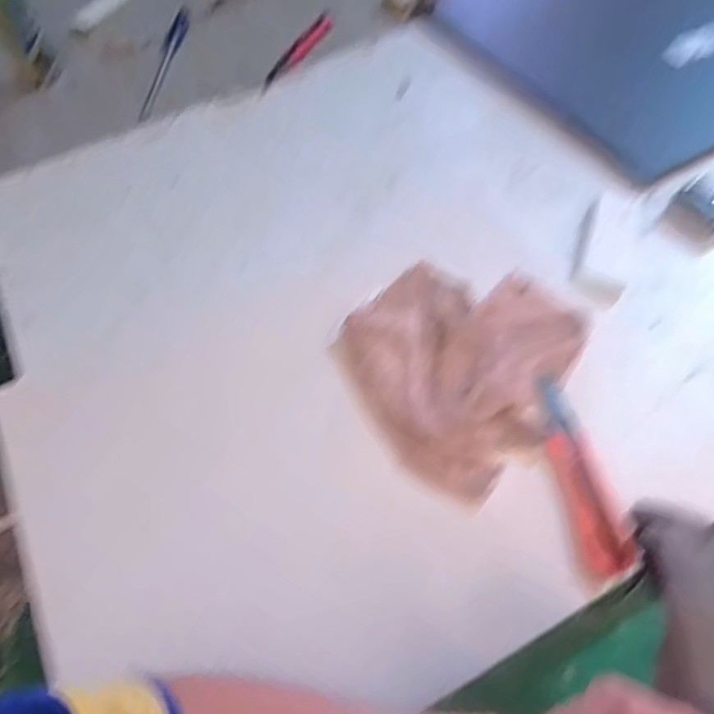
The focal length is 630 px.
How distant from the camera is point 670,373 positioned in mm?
658

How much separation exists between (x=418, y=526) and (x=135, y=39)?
94.6cm

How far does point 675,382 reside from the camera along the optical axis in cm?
65.0

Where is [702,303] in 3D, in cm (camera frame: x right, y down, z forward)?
(37.6, -5.8, 69.0)

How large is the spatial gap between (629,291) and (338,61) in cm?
60.1

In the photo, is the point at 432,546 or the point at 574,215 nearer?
the point at 432,546

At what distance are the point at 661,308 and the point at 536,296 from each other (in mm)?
141

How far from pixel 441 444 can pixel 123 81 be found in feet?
2.911

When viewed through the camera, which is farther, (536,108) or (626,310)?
(536,108)

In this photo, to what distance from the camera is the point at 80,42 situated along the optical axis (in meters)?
1.024

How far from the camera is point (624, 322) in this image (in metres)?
0.688

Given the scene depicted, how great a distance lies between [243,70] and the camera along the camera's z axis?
1024 millimetres

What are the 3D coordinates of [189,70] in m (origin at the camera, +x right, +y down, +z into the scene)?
(-0.268, -0.461, 1.020)

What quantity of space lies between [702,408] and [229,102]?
774 millimetres

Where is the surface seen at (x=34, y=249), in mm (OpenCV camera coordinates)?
(-399, -132, 785)

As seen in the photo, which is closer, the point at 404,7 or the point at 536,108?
the point at 536,108

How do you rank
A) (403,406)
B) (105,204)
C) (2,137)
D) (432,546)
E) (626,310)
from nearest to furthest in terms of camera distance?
(432,546) < (403,406) < (626,310) < (105,204) < (2,137)

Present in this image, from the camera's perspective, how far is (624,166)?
0.815m

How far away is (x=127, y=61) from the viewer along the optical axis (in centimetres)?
107.5

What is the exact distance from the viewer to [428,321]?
0.654 metres

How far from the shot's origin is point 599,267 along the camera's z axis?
71.3 centimetres

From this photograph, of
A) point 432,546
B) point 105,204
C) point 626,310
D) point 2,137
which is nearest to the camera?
point 432,546

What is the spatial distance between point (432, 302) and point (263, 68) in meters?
0.595
